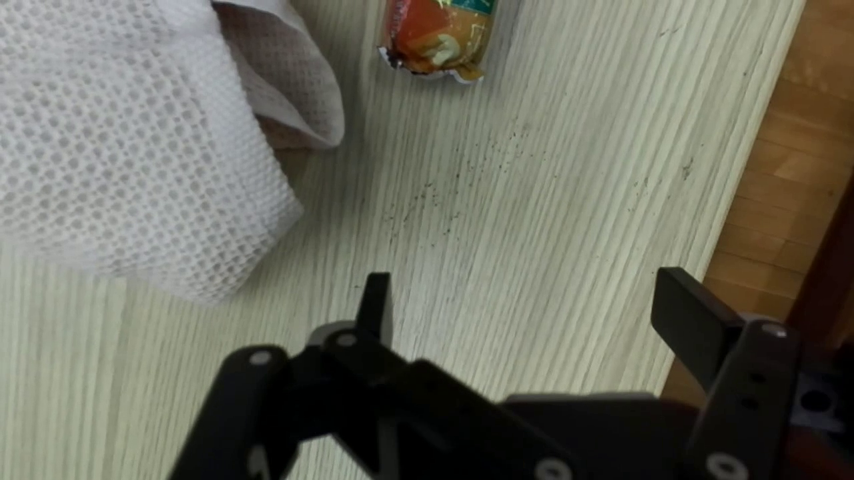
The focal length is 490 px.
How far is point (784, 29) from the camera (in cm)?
22.2
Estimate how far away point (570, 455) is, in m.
0.071
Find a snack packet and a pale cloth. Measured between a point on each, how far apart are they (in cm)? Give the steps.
Snack packet: pixel (437, 29), depth ≈ 19.0 cm
Pale cloth: pixel (147, 195), depth ≈ 18.1 cm
Difference across the image ≈ 12.6 cm
Depth difference = 19.0 - 18.1 = 0.9 cm
Distance = √(difference across the image² + depth difference²) = √(12.6² + 0.9²) = 12.6 cm
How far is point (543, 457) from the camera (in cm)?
7.1
